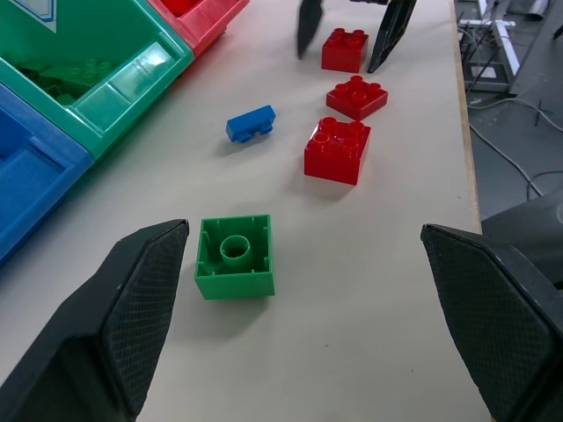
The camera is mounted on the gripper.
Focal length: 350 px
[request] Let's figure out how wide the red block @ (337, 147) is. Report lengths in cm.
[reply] 3 centimeters
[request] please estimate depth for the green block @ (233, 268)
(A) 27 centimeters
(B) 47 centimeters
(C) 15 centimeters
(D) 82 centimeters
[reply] (C)
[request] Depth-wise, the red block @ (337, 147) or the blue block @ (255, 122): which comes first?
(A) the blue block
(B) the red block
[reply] (B)
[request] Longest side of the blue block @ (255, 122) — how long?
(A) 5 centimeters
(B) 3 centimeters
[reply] (B)
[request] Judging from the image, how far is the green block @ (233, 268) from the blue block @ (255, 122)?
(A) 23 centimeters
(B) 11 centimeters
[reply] (B)
